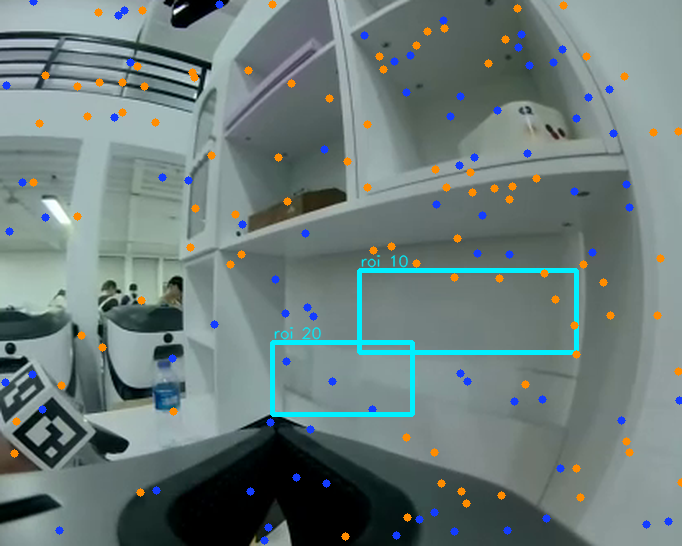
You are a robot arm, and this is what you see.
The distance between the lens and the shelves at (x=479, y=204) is 288mm.
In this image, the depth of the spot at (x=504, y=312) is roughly 424mm.
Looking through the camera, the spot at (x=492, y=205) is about 290mm away.
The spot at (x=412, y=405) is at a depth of 504mm.
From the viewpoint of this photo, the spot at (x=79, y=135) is 1101mm away.
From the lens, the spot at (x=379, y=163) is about 350mm away.
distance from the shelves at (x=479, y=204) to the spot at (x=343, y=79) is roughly 273mm
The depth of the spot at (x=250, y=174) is 648mm.
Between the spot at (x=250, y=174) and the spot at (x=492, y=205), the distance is 597mm.
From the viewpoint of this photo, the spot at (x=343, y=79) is 346mm away.
